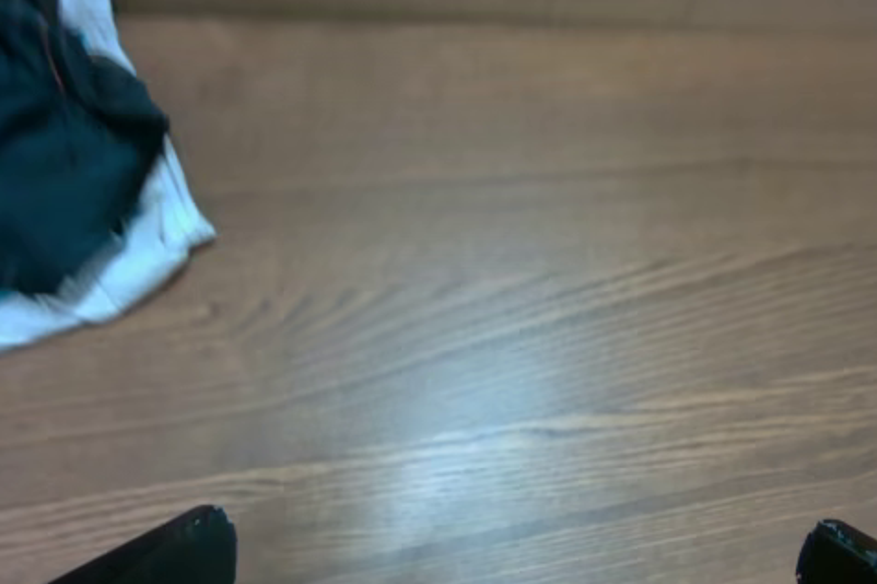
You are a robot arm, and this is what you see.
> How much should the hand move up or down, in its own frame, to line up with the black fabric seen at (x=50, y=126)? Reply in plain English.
Looks like 2.8 centimetres up.
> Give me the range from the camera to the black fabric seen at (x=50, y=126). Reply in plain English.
Estimated at 33.6 centimetres.
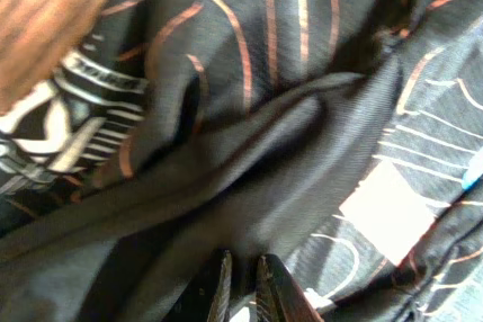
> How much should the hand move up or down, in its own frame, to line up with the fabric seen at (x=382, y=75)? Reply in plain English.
Looks like 4.9 centimetres up.
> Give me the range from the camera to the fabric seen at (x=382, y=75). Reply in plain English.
Estimated at 8.0 centimetres.
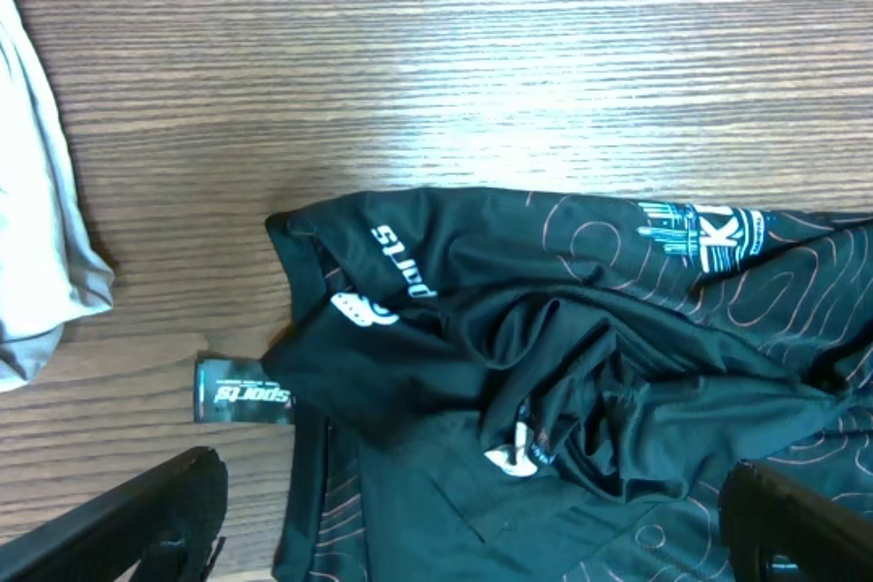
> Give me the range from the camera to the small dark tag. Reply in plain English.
Estimated at 24.0 centimetres.
